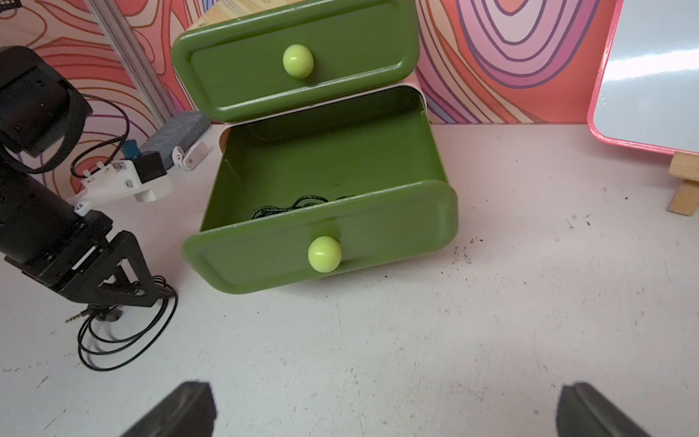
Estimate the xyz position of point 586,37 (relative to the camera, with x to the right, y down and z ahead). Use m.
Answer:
(0.305, -0.217, 0.417)

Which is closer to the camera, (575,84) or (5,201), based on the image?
(5,201)

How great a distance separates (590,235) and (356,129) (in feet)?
0.857

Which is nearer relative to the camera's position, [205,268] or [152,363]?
[205,268]

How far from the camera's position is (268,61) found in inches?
12.31

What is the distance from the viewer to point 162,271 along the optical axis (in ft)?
1.546

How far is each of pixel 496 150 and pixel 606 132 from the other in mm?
141

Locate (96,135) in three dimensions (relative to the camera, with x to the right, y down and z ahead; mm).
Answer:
(-491, -155, 767)

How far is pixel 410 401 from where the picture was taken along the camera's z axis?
27.2 centimetres

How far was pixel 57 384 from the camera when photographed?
0.389m

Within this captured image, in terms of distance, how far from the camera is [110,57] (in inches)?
30.15

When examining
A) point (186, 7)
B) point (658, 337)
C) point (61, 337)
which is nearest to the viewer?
point (658, 337)

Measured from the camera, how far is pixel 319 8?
0.285 metres

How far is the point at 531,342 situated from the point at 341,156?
24.4 centimetres

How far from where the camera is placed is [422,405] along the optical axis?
26.6 cm

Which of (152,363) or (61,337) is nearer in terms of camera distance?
(152,363)

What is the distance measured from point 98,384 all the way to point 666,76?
589 millimetres

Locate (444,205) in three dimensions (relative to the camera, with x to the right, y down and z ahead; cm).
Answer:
(7.0, -0.9, 25.5)

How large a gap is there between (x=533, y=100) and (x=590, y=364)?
36.8 centimetres

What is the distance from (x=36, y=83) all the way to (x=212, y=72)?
0.137m

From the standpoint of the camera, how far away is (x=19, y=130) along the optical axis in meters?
0.307

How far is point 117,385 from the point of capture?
1.203 feet

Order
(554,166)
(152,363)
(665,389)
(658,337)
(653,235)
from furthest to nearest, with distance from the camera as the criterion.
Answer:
(554,166) > (152,363) > (653,235) > (658,337) > (665,389)
